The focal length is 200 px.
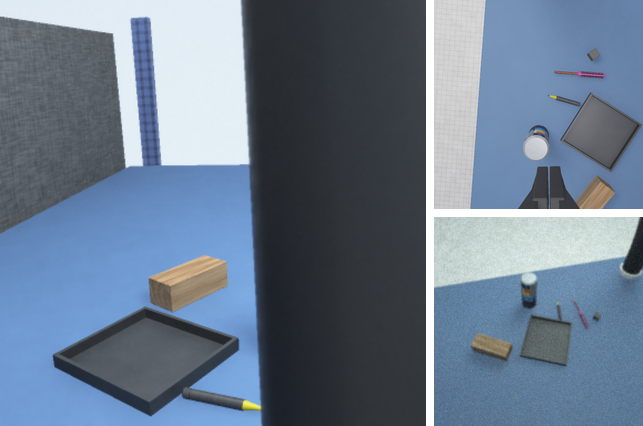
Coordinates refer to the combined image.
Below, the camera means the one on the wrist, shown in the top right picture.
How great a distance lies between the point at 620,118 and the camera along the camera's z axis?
0.512m

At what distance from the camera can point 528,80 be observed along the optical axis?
520mm

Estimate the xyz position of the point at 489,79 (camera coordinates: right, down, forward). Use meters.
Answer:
(-0.126, -0.066, 0.524)

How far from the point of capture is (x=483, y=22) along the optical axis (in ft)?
3.711

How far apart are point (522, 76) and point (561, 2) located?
0.213 meters

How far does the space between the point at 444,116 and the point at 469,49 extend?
0.413 m

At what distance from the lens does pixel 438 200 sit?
1201 mm

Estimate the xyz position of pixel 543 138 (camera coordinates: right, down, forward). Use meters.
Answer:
(0.011, 0.068, 0.394)

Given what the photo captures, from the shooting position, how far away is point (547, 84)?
1.701ft

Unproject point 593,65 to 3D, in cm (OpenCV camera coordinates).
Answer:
(14.4, -10.0, 51.1)

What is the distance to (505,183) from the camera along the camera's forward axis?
21.19 inches

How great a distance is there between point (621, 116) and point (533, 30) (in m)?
0.319

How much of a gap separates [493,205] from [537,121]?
0.843 ft

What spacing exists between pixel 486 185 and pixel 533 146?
0.774 feet

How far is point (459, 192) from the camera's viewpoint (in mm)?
1193

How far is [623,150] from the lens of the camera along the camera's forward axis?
1.660 feet

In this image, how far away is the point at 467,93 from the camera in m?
1.158
